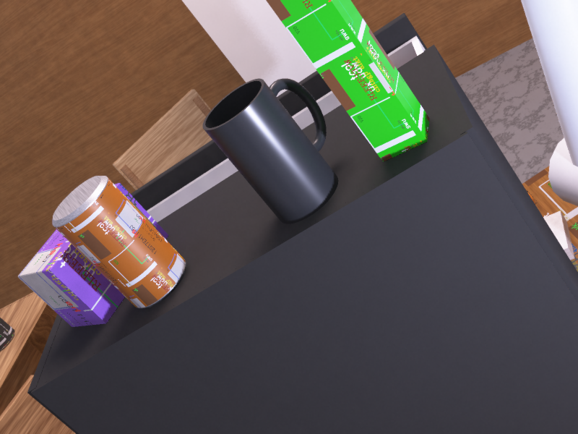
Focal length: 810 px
Distance of the can at pixel [120, 241] from the lens?
approximately 73.2 cm

Are the camera and the mug at pixel [274, 147] separated by more than 100 cm?
no

How distant is the mug at pixel [274, 147] from the can at pixel [120, 241]?
approximately 17.1 cm

Checking: how far is pixel [86, 208] from my camera right now?
approximately 71.3 cm

I need the actual distance from pixel [351, 359] to pixel [454, 297], not the on-screen one.
approximately 11.7 cm

Is the distance from the camera to pixel [61, 333] greater than the distance to pixel [454, 297]?
yes

For this image, is pixel [351, 359] less than 30 cm away from the camera?
no

Quick one: depth of pixel [470, 390]?
approximately 79.7 cm

